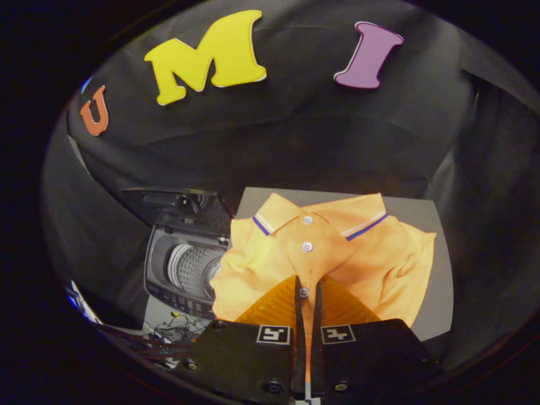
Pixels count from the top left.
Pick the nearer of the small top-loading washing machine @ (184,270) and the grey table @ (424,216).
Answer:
The grey table.
